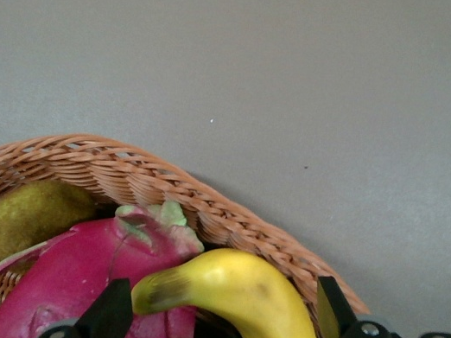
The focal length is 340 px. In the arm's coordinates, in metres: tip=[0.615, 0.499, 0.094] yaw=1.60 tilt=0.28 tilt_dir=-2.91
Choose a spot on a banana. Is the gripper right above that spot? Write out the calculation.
Banana: at (235, 301)
Spot straight below the gripper: (226, 282)
Offset right in the image ~ 0.005 m
Offset up in the image ~ -0.010 m
Image right, in the arm's axes = (cos(yaw), sin(yaw)) = (cos(1.60), sin(1.60)) = (-0.029, 1.000)
Image up, in the arm's axes = (-sin(yaw), cos(yaw)) = (-1.000, -0.029)
Move = offset right * image right + offset up * image up = 0.005 * (-0.029, 1.000) + (-0.010) * (-1.000, -0.029) = (0.010, 0.005) m
Target = tip + move = (0.615, 0.499) + (0.010, 0.005) = (0.625, 0.504) m
Distance to move = sqrt(0.010**2 + 0.005**2) = 0.011 m
Lined up (within 0.02 m)? 0.011 < 0.02, so yes
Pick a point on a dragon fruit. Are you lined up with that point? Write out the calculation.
Dragon fruit: at (63, 276)
Spot straight below the gripper: (226, 282)
Offset right in the image ~ -0.079 m
Offset up in the image ~ 0.005 m
Image right, in the arm's axes = (cos(yaw), sin(yaw)) = (cos(1.60), sin(1.60)) = (-0.029, 1.000)
Image up, in the arm's axes = (-sin(yaw), cos(yaw)) = (-1.000, -0.029)
Move = offset right * image right + offset up * image up = -0.079 * (-0.029, 1.000) + 0.005 * (-1.000, -0.029) = (-0.003, -0.079) m
Target = tip + move = (0.615, 0.499) + (-0.003, -0.079) = (0.612, 0.420) m
Distance to move = sqrt((-0.003)**2 + (-0.079)**2) = 0.079 m
Lined up (within 0.02 m)? 0.079 >= 0.02, so no
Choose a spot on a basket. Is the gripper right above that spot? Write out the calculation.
Basket: at (140, 172)
Spot straight below the gripper: (226, 282)
Offset right in the image ~ -0.055 m
Offset up in the image ~ 0.061 m
Image right, in the arm's axes = (cos(yaw), sin(yaw)) = (cos(1.60), sin(1.60)) = (-0.029, 1.000)
Image up, in the arm's axes = (-sin(yaw), cos(yaw)) = (-1.000, -0.029)
Move = offset right * image right + offset up * image up = -0.055 * (-0.029, 1.000) + 0.061 * (-1.000, -0.029) = (-0.059, -0.057) m
Target = tip + move = (0.615, 0.499) + (-0.059, -0.057) = (0.556, 0.442) m
Distance to move = sqrt((-0.059)**2 + (-0.057)**2) = 0.082 m
Lined up (within 0.02 m)? 0.082 >= 0.02, so no
